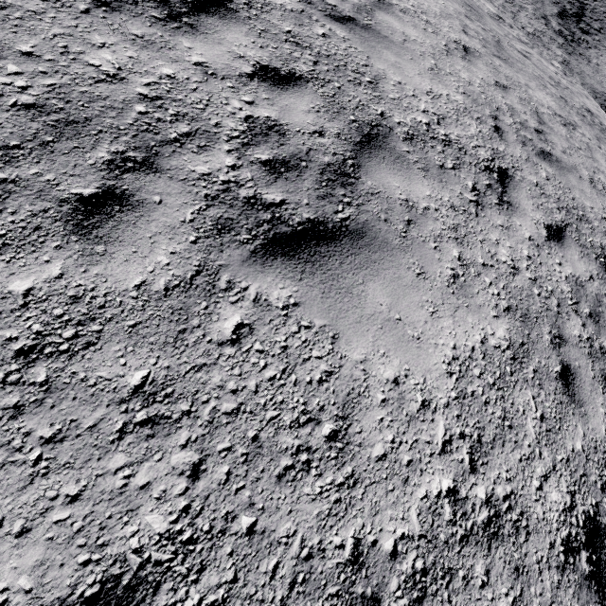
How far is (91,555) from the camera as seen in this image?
1.24 meters

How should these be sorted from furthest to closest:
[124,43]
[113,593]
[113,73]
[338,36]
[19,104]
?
1. [338,36]
2. [124,43]
3. [113,73]
4. [19,104]
5. [113,593]

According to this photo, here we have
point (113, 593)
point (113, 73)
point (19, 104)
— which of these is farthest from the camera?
point (113, 73)

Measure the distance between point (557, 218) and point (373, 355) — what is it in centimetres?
424

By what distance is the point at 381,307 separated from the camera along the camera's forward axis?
238cm

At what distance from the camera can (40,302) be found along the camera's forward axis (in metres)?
1.51

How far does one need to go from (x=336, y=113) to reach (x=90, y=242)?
274cm

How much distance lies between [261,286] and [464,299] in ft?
6.32

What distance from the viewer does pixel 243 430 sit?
1643 mm

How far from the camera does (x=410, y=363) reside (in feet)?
7.41

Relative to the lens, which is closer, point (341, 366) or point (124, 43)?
point (341, 366)

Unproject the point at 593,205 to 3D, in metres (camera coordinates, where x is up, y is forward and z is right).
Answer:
(1.73, 5.40, 5.17)

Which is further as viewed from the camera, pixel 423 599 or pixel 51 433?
pixel 423 599

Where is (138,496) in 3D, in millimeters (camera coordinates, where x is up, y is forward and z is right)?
(-873, 1366, -741)

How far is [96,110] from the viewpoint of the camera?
2.09 metres

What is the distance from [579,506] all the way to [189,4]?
219 inches

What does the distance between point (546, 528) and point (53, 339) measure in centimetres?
330

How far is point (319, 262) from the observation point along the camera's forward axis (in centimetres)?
232

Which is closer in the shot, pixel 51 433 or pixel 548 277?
pixel 51 433

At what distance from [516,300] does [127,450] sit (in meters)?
3.53

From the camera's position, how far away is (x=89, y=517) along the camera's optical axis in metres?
1.28

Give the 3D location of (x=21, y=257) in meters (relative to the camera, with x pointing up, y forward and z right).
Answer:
(0.24, 1.56, -1.45)

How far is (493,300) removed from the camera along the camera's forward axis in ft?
9.72
